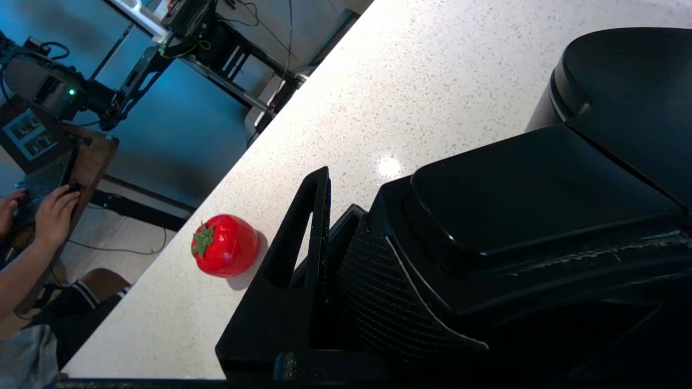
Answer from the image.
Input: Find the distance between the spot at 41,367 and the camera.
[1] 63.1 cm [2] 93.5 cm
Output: [2]
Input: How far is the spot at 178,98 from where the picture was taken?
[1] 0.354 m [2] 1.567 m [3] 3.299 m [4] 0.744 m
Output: [2]
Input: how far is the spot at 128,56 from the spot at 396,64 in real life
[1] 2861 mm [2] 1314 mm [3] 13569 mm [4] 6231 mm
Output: [2]
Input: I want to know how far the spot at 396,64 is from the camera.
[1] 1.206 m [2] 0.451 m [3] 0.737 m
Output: [2]
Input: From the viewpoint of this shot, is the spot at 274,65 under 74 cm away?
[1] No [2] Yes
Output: [1]
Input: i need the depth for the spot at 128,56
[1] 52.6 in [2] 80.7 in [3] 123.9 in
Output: [1]
